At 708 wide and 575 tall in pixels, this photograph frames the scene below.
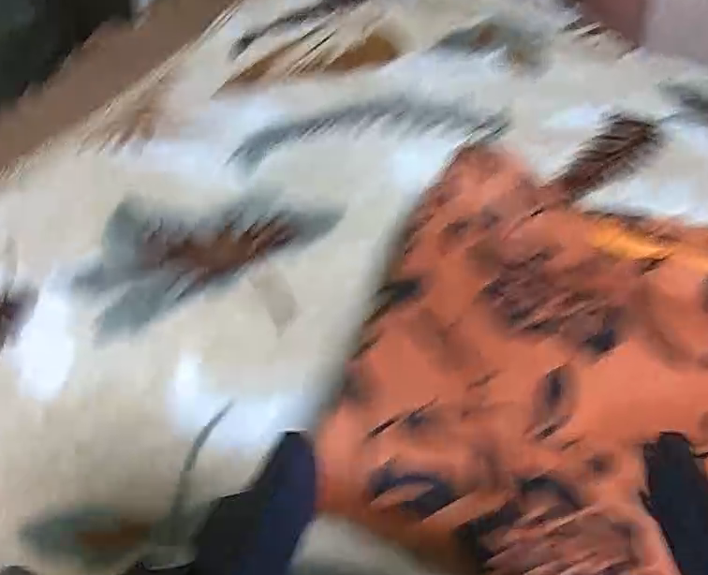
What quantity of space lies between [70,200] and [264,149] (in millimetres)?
146

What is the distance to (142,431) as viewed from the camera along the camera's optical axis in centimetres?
24.3

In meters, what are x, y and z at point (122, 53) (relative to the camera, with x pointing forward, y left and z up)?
(0.532, 0.252, 0.237)

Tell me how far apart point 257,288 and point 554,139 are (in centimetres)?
27.8

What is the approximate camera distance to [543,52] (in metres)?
0.547

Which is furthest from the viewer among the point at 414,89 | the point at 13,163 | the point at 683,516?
the point at 414,89

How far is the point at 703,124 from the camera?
468mm

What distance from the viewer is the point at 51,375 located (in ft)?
0.857

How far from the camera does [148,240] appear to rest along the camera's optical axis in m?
0.331

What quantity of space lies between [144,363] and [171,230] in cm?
10.0

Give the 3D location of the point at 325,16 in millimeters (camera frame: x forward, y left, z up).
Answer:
(578, 42, 292)

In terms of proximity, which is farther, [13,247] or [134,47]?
[134,47]

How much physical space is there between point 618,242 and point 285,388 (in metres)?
0.199

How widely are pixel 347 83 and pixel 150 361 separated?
30.5 centimetres

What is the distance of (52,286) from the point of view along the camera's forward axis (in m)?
0.302

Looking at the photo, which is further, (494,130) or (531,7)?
(531,7)

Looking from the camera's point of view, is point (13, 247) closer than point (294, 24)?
Yes

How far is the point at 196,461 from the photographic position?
0.768ft

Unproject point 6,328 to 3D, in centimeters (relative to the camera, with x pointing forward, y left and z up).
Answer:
(28.1, 19.9, -2.2)

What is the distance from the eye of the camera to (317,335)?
0.282m

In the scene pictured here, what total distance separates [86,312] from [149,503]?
0.117 m

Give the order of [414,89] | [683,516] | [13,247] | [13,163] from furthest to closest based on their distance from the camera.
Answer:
1. [414,89]
2. [13,163]
3. [13,247]
4. [683,516]

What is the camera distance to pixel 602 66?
53.7 centimetres
